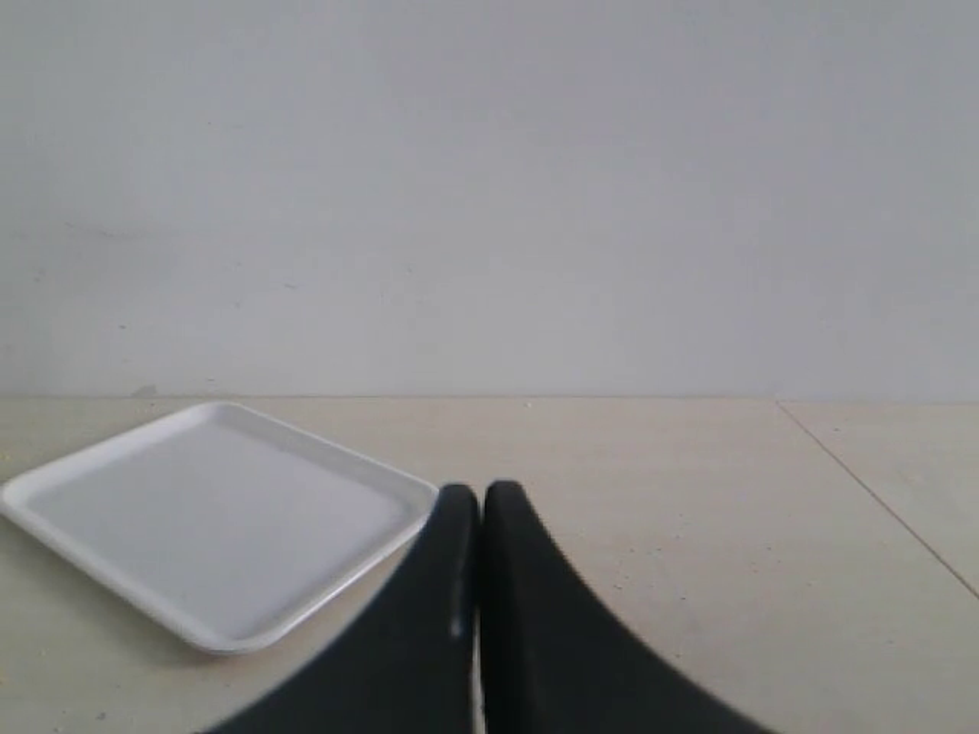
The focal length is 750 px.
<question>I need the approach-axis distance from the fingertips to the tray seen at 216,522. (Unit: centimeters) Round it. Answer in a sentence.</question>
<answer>For the fingertips to be even with the tray seen at 216,522, the arm must advance 33cm.</answer>
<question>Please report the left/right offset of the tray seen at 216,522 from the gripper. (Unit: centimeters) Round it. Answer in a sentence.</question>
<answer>The lateral move that lines the hand up with the tray seen at 216,522 is 18cm to the left.</answer>
